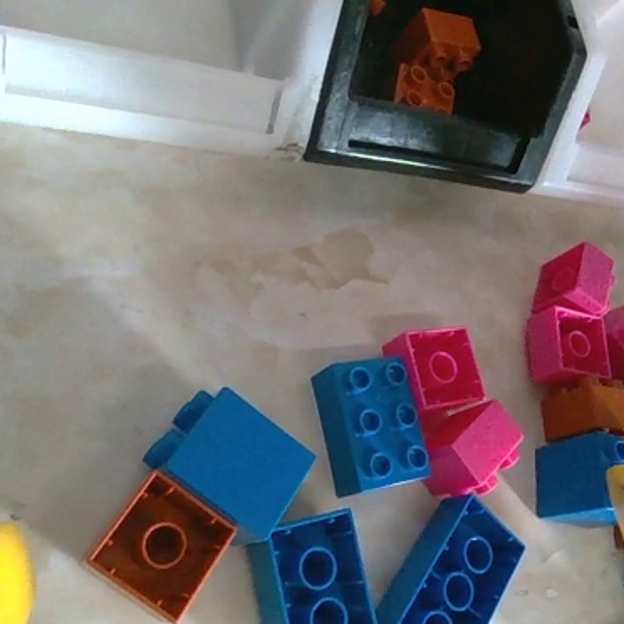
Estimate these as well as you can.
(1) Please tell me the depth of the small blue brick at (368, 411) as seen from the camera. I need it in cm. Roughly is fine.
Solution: Approximately 24 centimeters.
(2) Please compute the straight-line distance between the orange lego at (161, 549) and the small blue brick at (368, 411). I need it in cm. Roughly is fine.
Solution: Looks like 8 centimeters.
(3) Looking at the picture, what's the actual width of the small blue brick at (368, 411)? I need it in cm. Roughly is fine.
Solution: 4 centimeters or so.
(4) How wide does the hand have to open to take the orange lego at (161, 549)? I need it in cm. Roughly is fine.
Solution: I'd say 3 centimeters.
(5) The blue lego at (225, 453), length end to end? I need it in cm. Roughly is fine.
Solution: I'd say 5 centimeters.
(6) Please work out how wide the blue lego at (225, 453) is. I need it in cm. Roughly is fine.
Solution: Just about 3 centimeters.
